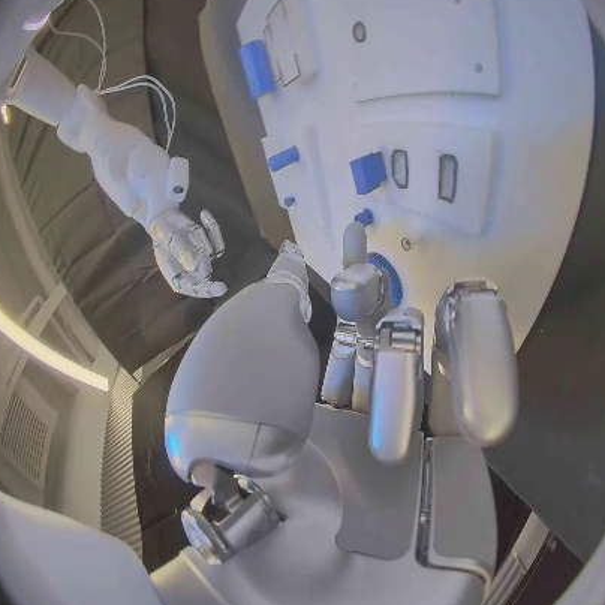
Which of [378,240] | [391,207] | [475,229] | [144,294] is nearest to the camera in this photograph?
[475,229]

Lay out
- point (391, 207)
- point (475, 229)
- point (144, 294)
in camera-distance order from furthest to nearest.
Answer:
1. point (144, 294)
2. point (391, 207)
3. point (475, 229)

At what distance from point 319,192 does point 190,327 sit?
1247mm

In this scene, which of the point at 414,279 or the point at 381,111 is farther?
the point at 414,279

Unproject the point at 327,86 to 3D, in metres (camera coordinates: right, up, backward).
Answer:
(0.020, 0.158, -0.144)

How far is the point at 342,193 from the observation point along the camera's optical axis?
0.210 meters

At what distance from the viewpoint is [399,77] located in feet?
0.278

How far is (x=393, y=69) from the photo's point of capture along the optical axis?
0.277 ft

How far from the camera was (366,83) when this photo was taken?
0.348 feet

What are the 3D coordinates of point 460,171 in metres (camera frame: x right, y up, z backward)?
(0.089, 0.059, -0.084)

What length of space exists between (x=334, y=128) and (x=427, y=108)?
0.100 metres

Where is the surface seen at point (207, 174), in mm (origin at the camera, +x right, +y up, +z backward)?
(-492, 515, -900)

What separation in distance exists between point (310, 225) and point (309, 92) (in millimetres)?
171

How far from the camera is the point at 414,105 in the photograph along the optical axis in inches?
3.65

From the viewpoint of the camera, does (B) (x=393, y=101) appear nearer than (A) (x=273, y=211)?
Yes

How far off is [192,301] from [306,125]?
1.180 meters

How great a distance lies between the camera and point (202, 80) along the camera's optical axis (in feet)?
2.262

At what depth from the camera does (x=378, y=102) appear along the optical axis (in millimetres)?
113

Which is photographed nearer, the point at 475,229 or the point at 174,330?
the point at 475,229

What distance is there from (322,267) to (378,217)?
18.2 cm

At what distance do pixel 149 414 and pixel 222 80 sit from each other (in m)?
1.303

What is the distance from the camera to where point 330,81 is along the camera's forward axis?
0.453 ft

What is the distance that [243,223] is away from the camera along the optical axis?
111.7 centimetres
